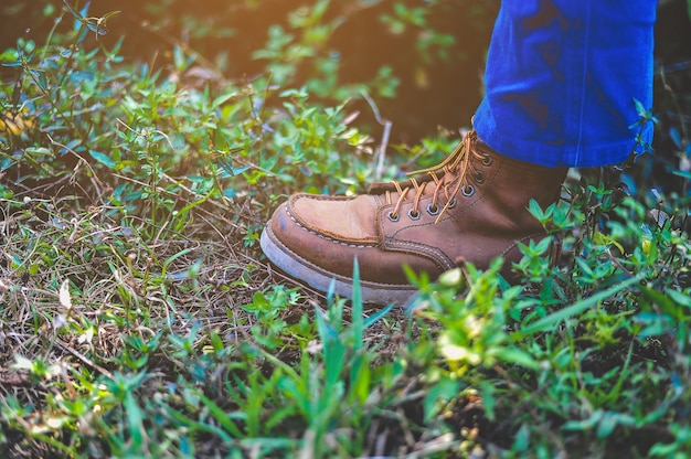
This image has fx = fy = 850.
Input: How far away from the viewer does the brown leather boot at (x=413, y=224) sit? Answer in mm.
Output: 772 mm.
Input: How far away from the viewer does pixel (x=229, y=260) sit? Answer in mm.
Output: 816 mm.
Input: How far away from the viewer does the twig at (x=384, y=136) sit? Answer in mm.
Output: 1006 mm.
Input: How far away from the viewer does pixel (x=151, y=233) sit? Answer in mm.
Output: 817 mm.
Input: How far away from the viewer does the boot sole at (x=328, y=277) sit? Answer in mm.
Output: 772 mm.
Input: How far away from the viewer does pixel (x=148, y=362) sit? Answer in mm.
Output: 690 mm.
